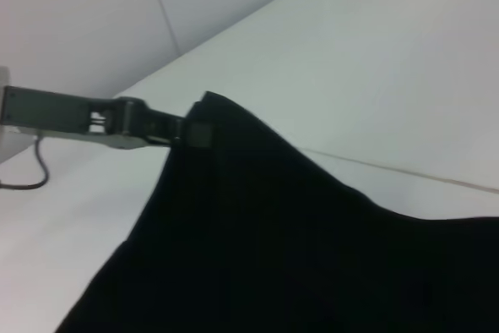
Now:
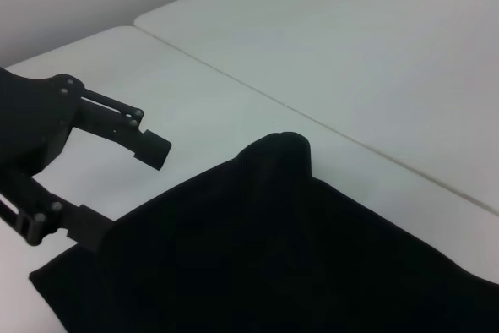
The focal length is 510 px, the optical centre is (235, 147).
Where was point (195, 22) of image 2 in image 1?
[168, 90]
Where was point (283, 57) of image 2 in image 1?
[255, 101]
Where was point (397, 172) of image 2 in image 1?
[380, 173]
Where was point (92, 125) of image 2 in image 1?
moved
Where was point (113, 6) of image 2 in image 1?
[89, 93]
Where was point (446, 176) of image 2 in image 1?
[426, 166]
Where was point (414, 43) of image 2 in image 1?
[372, 64]
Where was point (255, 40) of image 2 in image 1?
[226, 92]
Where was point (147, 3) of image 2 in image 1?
[120, 85]
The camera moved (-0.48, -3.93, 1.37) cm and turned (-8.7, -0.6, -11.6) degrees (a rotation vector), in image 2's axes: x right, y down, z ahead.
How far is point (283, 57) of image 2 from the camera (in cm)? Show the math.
Same point in image 1: (255, 101)
Lens distortion: small
With the camera's turn undone = (255, 101) rotated by (8.7, 0.6, 11.6) degrees = (278, 27)
Parallax in y = 27 − 57 = -30 px
Pixels from centre = 27 − 147 = -120 px
Depth = (focal length × move down − pixels from centre × move ahead) ÷ parallax = (510 × (-3.93) − (-120) × 1.37) ÷ (-30) = (-2004.3 − (-164.4)) ÷ (-30) = -1839.9 ÷ (-30) = 61.3 cm
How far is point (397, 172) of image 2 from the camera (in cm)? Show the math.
Same point in image 1: (380, 173)
Lens distortion: small
With the camera's turn undone = (380, 173) rotated by (8.7, 0.6, 11.6) degrees = (385, 125)
Parallax in y = 125 − 172 = -47 px
Pixels from centre = 125 − 147 = -22 px
Depth = (focal length × move down − pixels from centre × move ahead) ÷ parallax = (510 × (-3.93) − (-22) × 1.37) ÷ (-47) = (-2004.3 − (-30.14)) ÷ (-47) = -1974.16 ÷ (-47) = 42.0 cm
